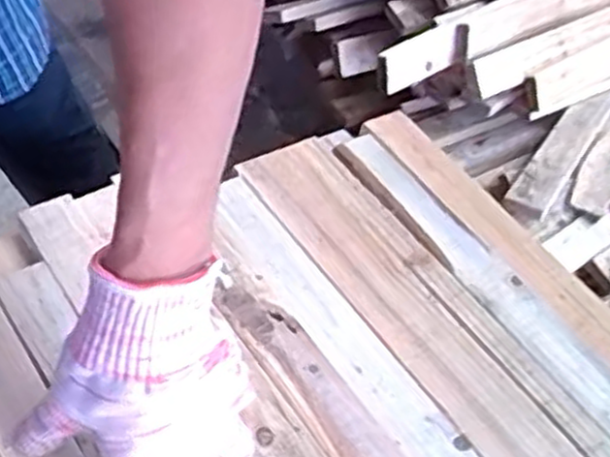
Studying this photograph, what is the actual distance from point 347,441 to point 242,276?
0.139 m

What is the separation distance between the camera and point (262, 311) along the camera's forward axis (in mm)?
517

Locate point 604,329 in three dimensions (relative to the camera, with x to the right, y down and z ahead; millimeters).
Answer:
(206, 73, 558)

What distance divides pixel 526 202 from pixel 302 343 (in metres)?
0.396

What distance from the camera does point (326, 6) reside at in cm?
99.0

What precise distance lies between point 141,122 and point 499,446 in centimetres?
29.7

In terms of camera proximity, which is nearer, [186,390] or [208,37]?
[208,37]

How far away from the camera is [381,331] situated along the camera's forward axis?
20.62 inches

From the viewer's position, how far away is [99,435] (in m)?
0.387

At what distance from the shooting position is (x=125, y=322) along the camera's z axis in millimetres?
361

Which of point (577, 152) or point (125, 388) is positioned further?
point (577, 152)

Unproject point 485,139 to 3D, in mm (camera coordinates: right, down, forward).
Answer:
(204, -99, 938)

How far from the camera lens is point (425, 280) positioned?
56.3 cm

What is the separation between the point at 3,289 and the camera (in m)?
0.496

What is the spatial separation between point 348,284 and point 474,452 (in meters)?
0.143

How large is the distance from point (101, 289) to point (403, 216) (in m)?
0.297

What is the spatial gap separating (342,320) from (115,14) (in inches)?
10.33

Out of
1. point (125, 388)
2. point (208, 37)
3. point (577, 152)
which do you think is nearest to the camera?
point (208, 37)

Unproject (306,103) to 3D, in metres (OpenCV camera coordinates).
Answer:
(-0.001, -0.157, 1.016)

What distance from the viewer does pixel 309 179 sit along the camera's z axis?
2.019 ft

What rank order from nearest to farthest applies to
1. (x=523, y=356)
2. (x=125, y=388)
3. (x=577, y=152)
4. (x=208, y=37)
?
(x=208, y=37) → (x=125, y=388) → (x=523, y=356) → (x=577, y=152)

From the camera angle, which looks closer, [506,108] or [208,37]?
[208,37]

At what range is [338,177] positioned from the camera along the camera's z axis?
622 millimetres
